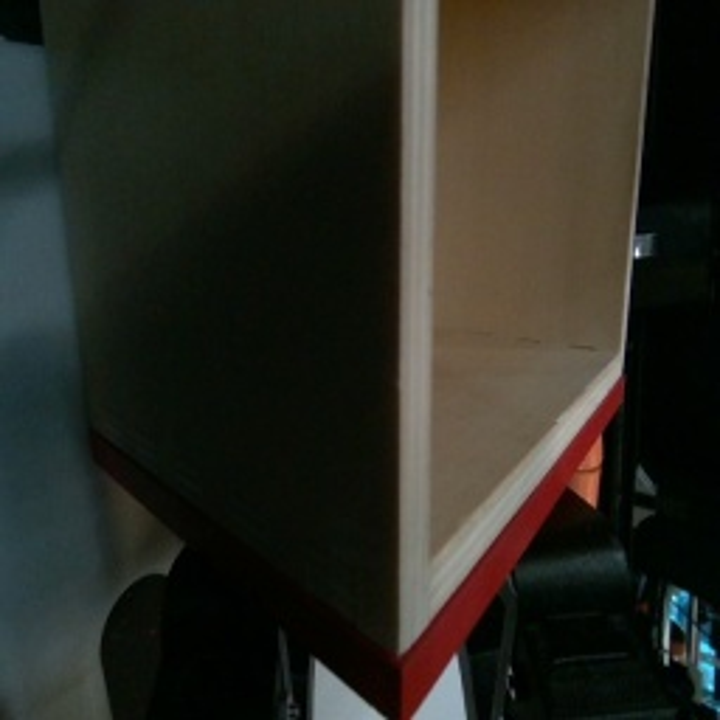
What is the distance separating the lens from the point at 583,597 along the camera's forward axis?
0.233ft

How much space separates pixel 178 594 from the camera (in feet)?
0.23

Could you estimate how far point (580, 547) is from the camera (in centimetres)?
7.2
